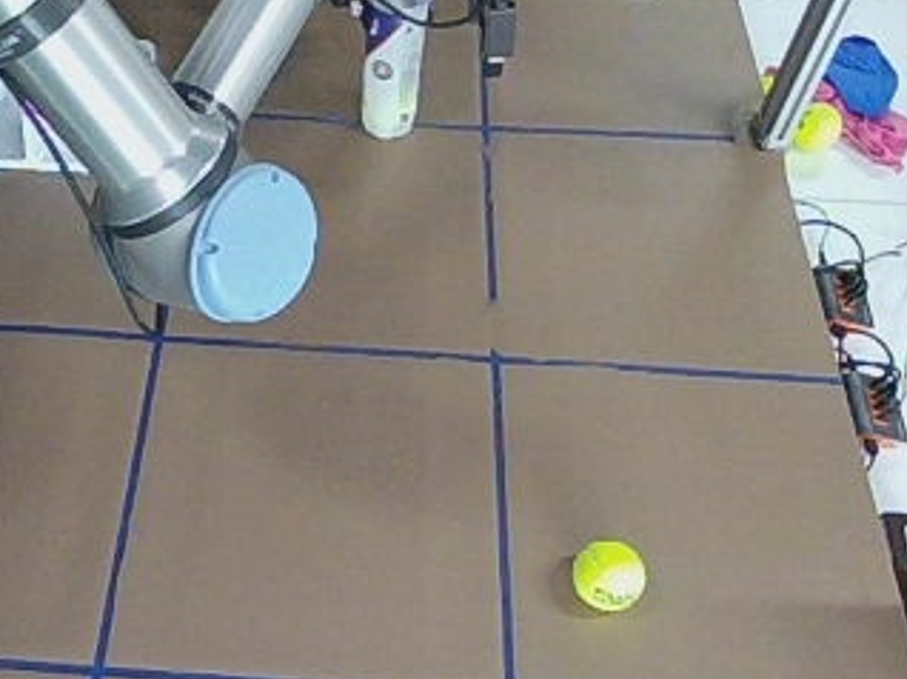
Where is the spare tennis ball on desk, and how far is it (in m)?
(820, 126), 1.548 m
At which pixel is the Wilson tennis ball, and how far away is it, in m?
(608, 574), 1.020 m
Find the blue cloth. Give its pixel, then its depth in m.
(859, 69), 1.671 m
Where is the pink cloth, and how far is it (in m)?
(888, 138), 1.573 m
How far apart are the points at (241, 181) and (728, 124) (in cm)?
98.7
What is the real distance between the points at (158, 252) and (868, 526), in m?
0.82
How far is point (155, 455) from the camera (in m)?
1.16
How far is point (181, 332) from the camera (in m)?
1.26
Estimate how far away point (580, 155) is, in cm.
143.7
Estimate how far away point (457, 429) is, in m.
1.18
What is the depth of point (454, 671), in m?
1.02
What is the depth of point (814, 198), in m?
1.52
